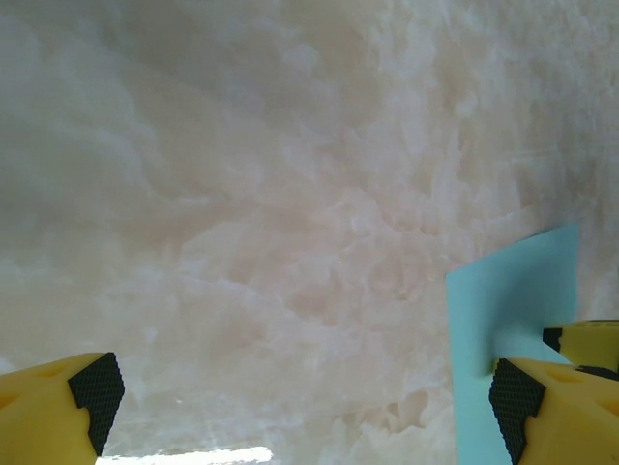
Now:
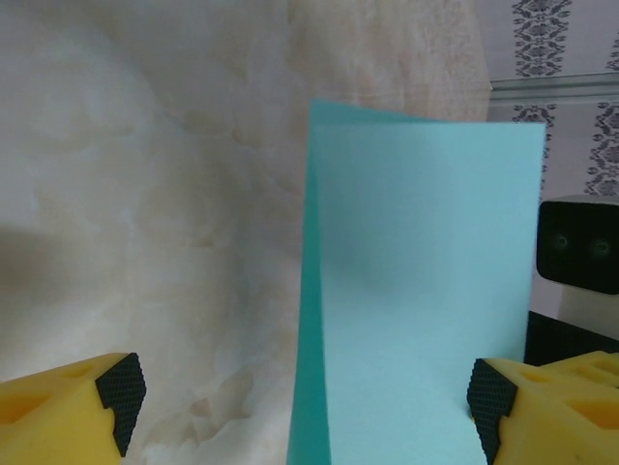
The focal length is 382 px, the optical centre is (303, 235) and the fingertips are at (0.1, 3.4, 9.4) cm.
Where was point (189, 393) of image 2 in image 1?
[387, 396]
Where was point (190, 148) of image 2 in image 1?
[397, 240]
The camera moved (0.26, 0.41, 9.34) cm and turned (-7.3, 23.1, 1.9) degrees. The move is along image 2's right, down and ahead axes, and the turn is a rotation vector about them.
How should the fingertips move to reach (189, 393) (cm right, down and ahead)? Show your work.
Same point in image 1: (387, 396)
Lens distortion: small
Corrected for the turn = (387, 396) rotated by (7.3, -23.1, -1.9) degrees = (235, 340)
Parallax in y = 340 - 393 = -53 px
Pixels from centre = 340 - 235 = 105 px
Depth = (focal length × move down - pixels from centre × move ahead) / parallax = (382 × 0.41 - 105 × 9.34) / (-53) = (156.62 - 980.7) / (-53) = -824.08 / (-53) = 15.5 cm
Right of the camera = (x - centre x) × depth / focal length = (189 - 303) × 15.5 / 382 = -4.6 cm
Down from the camera = (y - centre y) × depth / focal length = (393 - 235) × 15.5 / 382 = 6.4 cm
Offset = (right, down, depth) - fingertips = (-4.6, 6.4, 15.5) - (0.1, 3.4, 9.4) = (-4.7, 3.0, 6.1) cm
Between the fingers? no
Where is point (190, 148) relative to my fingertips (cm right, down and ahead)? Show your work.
Same point in image 1: (397, 240)
Lens distortion: small
Corrected for the turn = (397, 240) rotated by (7.3, -23.1, -1.9) degrees = (240, 190)
Parallax in x = 240 - 190 = 50 px
Pixels from centre = 240 - 303 = -63 px
Depth = (focal length × move right - pixels from centre × move ahead) / parallax = (382 × 0.26 - (-63) × 9.34) / 50 = (99.32 - (-588.42)) / 50 = 687.74 / 50 = 13.8 cm
Right of the camera = (x - centre x) × depth / focal length = (190 - 303) × 13.8 / 382 = -4.1 cm
Down from the camera = (y - centre y) × depth / focal length = (148 - 235) × 13.8 / 382 = -3.1 cm
Offset = (right, down, depth) - fingertips = (-4.1, -3.1, 13.8) - (0.1, 3.4, 9.4) = (-4.2, -6.5, 4.4) cm
Between the fingers? no
